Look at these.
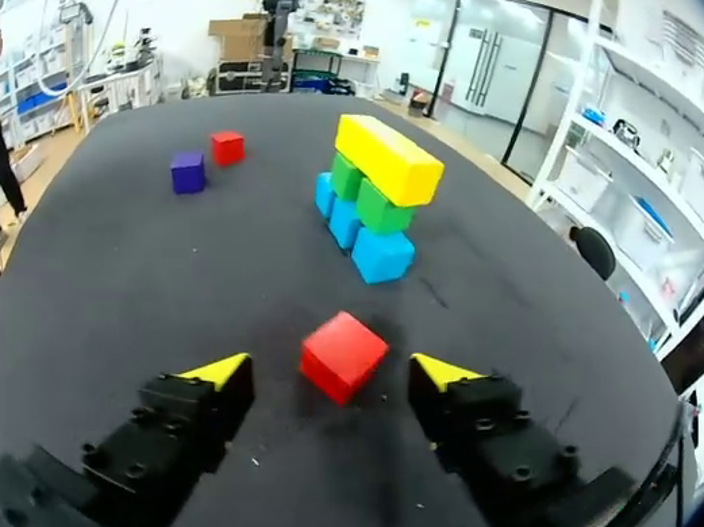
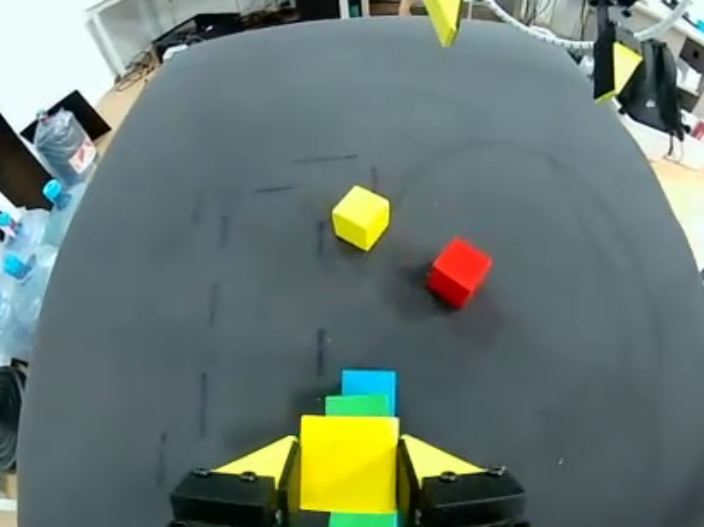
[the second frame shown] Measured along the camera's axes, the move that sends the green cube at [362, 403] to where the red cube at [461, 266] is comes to 7 centimeters right, 7 centimeters up and 6 centimeters forward.
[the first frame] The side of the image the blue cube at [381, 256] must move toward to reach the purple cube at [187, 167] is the left.
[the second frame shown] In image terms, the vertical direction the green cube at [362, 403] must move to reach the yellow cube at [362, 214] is up.
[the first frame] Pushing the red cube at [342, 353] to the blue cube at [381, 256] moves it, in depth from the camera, farther
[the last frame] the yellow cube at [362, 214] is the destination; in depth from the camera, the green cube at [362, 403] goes farther
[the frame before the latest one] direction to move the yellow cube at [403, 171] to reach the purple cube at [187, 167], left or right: left
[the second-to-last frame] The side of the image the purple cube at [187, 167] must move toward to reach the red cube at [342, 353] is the right.
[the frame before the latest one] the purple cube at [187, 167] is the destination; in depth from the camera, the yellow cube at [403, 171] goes farther
